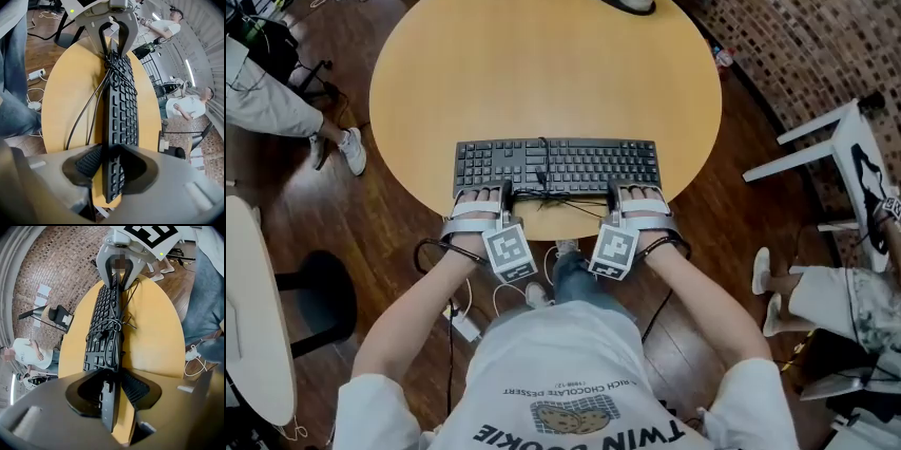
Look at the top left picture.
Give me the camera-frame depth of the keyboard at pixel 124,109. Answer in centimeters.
12.5 centimeters
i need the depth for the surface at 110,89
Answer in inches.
4.6 inches
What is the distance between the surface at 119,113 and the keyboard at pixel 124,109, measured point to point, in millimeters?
13 millimeters
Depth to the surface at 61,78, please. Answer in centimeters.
7.5 centimeters
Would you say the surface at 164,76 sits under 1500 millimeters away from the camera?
no
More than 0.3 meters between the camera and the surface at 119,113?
no
